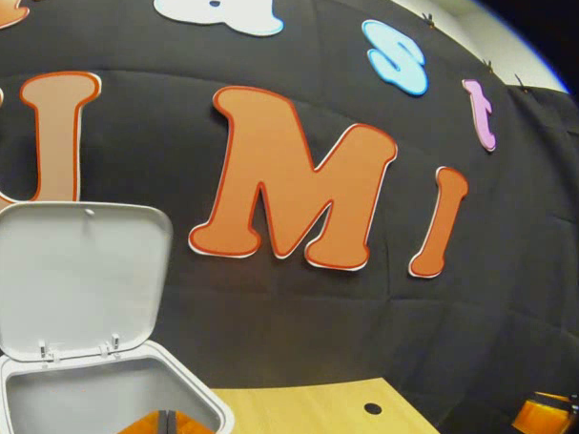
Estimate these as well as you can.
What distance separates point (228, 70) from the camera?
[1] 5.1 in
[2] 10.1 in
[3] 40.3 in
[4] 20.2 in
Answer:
4
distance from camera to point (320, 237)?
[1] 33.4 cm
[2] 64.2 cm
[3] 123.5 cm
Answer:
2
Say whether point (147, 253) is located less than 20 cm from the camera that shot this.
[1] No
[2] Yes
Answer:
1
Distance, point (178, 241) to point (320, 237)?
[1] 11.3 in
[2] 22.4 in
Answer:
1
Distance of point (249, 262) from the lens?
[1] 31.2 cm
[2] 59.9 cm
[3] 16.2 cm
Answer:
2
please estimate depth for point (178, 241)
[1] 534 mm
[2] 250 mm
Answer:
1
